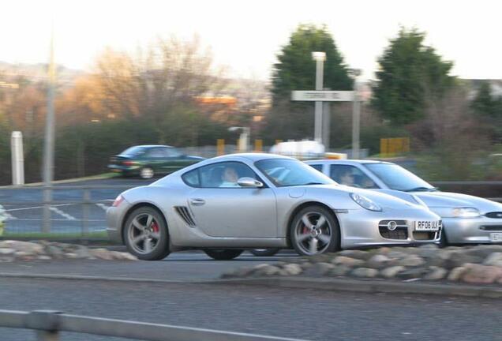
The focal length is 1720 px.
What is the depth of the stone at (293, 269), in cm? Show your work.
Endpoints: (283, 269), (302, 269)
True span ~ 18.2 cm
Span in the image = 302 - 283 = 19 px
Depth = focal length * true span / span in the image = 1720 * 18.2 / 19 = 1647.6 cm
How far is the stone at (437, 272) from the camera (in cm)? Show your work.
Endpoints: (425, 275), (446, 275)
True span ~ 18.6 cm
Span in the image = 446 - 425 = 21 px
Depth = focal length * true span / span in the image = 1720 * 18.6 / 21 = 1523.4 cm
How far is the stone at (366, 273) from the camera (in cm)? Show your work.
Endpoints: (351, 272), (378, 272)
True span ~ 24.8 cm
Span in the image = 378 - 351 = 27 px
Depth = focal length * true span / span in the image = 1720 * 24.8 / 27 = 1579.9 cm
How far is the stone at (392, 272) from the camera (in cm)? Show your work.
Endpoints: (379, 274), (405, 268)
True span ~ 23.6 cm
Span in the image = sqrt((405 - 379)**2 + (274 - 268)**2) = 27 px
Depth = focal length * true span / span in the image = 1720 * 23.6 / 27 = 1503.4 cm
